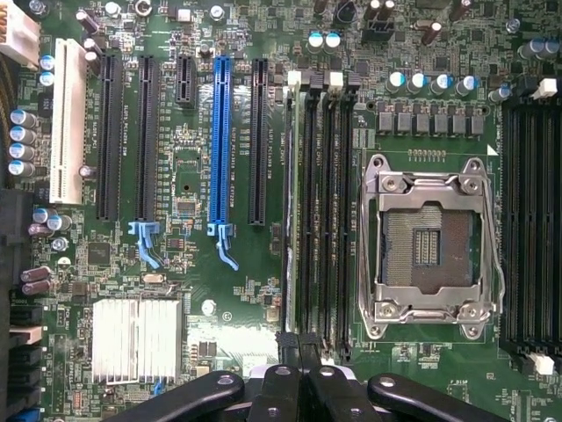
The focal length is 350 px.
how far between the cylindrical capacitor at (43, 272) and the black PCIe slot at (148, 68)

About 12.5 cm.

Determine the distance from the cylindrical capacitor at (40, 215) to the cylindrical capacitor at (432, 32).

About 23.6 cm.

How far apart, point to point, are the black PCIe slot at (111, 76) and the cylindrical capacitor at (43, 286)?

About 11.9 cm.

